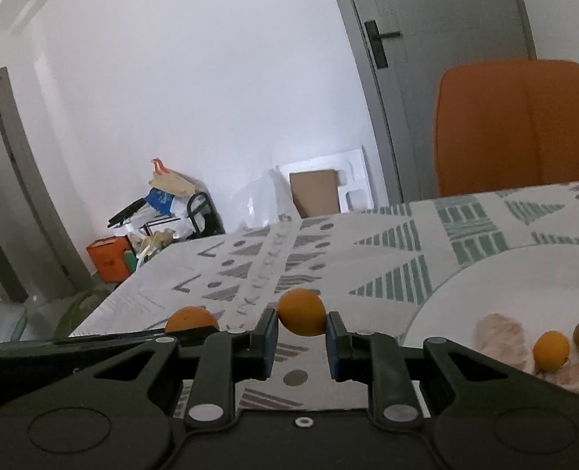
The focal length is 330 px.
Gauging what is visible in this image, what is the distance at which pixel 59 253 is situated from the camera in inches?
89.48

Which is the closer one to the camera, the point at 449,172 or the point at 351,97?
the point at 449,172

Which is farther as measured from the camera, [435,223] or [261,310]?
[435,223]

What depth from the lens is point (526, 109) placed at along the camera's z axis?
0.494 m

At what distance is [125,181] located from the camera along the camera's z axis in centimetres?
201.3

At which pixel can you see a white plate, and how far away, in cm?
(495, 282), 19.4 cm

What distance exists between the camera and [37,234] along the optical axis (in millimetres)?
2144

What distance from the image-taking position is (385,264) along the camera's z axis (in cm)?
30.0

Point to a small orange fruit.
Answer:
(551, 350)

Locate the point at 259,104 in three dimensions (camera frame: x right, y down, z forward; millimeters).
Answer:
(-152, -646, 1558)

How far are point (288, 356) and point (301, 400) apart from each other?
4.2 cm

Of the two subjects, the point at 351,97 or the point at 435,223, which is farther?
the point at 351,97

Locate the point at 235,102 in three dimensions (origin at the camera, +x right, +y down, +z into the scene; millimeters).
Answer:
(-280, -671, 1584)

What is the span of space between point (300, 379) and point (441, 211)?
0.254 meters

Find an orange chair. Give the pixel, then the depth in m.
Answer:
(535, 127), 0.495 m

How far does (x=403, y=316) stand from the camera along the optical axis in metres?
0.233

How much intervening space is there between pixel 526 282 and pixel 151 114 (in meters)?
1.977

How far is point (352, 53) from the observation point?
1.319 meters

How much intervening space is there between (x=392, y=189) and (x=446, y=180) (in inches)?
42.84

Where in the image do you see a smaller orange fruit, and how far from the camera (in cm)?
[301, 312], 13.6 cm

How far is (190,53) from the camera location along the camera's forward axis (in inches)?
59.46
